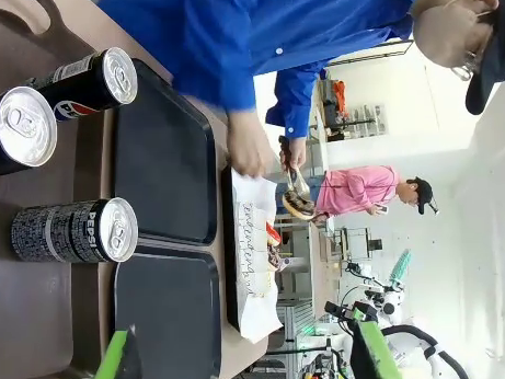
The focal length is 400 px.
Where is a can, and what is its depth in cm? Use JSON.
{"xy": [8, 135], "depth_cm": 20.7}
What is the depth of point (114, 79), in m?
0.315
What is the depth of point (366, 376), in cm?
11.9
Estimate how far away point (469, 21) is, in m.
0.506
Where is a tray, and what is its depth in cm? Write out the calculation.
Location: (163, 170)
Opposite edges: (161, 79), (165, 240)
Apparent size = √((165 − 161)² + (240 − 79)²) = 161 px
True size ≈ 26.9 cm
Depth = focal length × true size / apparent size = 400 × 26.9 / 161 = 66.8 cm
